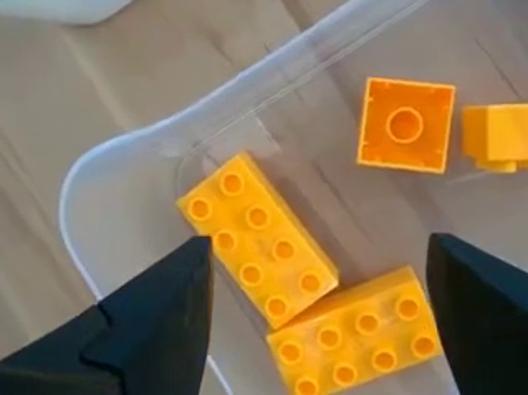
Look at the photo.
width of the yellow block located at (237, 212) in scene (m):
0.03
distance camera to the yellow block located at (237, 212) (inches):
8
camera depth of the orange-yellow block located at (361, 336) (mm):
204
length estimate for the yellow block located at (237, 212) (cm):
6
